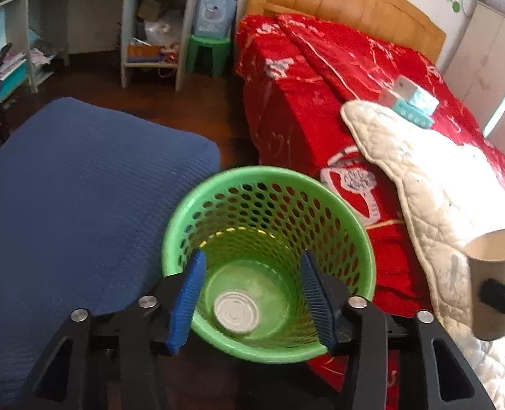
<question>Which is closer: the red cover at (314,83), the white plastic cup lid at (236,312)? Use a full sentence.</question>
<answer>Comparing the red cover at (314,83) with the white plastic cup lid at (236,312), the nearer to the camera is the white plastic cup lid.</answer>
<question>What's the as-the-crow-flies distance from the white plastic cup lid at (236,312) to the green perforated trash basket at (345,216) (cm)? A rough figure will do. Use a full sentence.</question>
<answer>The distance separating the white plastic cup lid at (236,312) and the green perforated trash basket at (345,216) is roughly 27 centimetres.</answer>
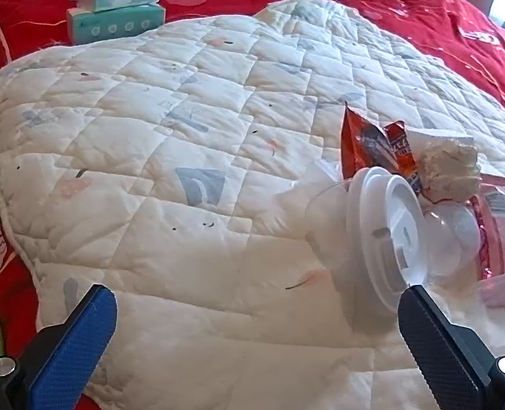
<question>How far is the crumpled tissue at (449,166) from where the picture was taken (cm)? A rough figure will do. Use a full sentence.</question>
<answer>The camera sees the crumpled tissue at (449,166) at a depth of 25 centimetres.</answer>
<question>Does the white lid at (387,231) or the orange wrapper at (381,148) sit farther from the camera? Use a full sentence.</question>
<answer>As for the white lid at (387,231) and the orange wrapper at (381,148), the farther away is the orange wrapper.</answer>
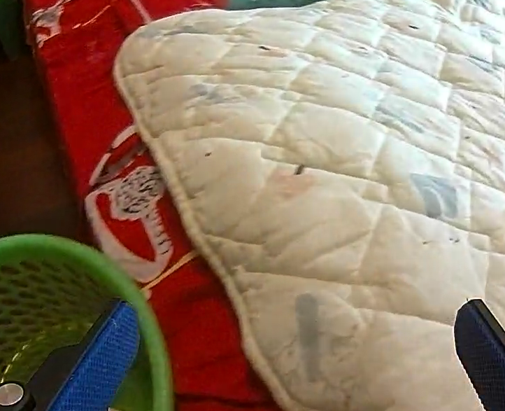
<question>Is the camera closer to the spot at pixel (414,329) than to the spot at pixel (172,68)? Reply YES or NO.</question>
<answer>YES.</answer>
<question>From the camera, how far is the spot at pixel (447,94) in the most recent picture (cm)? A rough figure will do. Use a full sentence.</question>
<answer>Measured from the camera, the spot at pixel (447,94) in the most recent picture is 40 centimetres away.</answer>
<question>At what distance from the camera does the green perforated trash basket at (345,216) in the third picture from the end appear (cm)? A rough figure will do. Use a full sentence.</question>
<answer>Along the camera's viewing axis, the green perforated trash basket at (345,216) in the third picture from the end is 33 centimetres out.</answer>
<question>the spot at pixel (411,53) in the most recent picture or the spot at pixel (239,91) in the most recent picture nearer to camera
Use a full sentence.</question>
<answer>Checking the spot at pixel (411,53) in the most recent picture against the spot at pixel (239,91) in the most recent picture, the one with less depth is the spot at pixel (239,91) in the most recent picture.</answer>
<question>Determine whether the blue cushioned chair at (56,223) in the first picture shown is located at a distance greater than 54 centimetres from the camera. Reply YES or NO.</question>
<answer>NO.</answer>
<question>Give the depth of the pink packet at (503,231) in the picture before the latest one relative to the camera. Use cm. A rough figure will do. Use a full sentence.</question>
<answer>Seen from the camera, the pink packet at (503,231) in the picture before the latest one lies at a depth of 25 centimetres.</answer>
